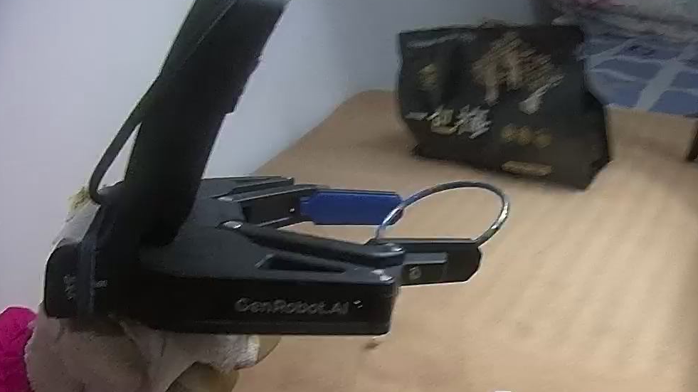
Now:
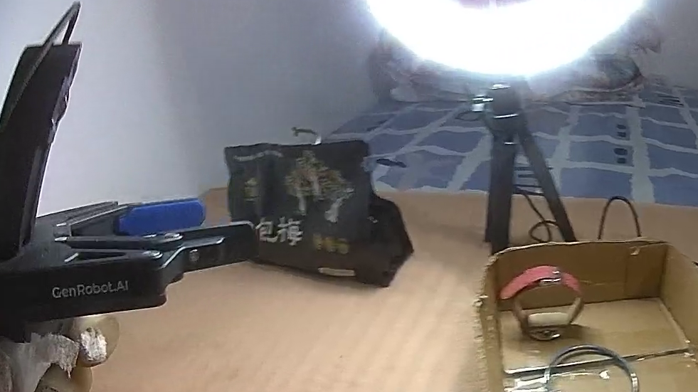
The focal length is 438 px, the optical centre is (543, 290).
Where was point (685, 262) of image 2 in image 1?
out of view
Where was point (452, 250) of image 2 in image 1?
[656, 163]
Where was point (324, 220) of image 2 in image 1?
[518, 112]
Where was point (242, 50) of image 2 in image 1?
out of view
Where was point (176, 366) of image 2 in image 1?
hidden
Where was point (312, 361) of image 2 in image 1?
[501, 256]
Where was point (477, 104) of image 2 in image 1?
out of view
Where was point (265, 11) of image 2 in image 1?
out of view
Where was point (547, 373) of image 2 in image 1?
out of view
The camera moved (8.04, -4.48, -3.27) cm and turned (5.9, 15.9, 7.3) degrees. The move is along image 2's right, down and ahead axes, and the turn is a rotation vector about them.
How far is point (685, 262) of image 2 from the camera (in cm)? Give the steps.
In image 1: out of view, so can't triangulate
Estimated depth ≈ 35.8 cm
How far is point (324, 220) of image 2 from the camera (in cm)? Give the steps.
In image 1: (518, 112)
Lens distortion: too large to triangulate
Estimated depth ≈ 40.6 cm
